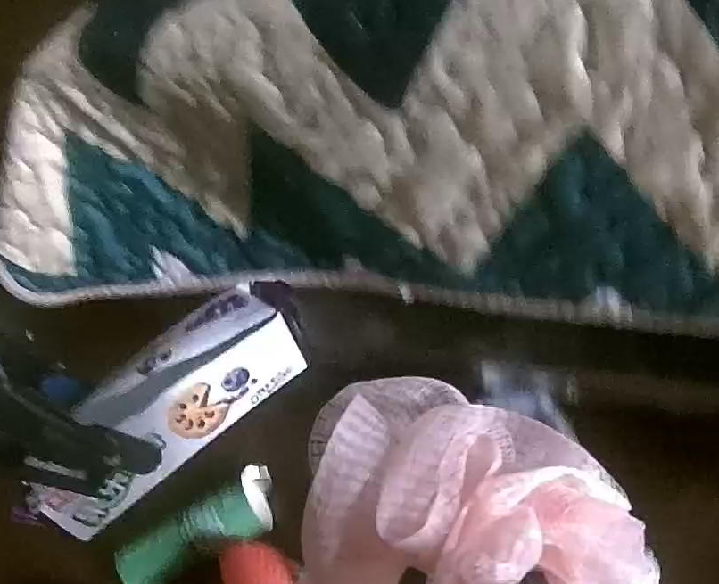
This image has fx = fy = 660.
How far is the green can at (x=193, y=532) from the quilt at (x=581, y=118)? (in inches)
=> 15.4 inches
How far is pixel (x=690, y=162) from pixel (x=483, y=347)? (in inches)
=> 9.5 inches
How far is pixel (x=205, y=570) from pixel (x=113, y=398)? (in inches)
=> 10.6 inches
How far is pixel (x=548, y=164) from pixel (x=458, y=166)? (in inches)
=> 1.4 inches
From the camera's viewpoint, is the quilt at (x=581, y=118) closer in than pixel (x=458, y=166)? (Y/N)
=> Y
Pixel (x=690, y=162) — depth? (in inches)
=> 8.3 inches
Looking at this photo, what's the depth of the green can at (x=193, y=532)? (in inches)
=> 17.8 inches
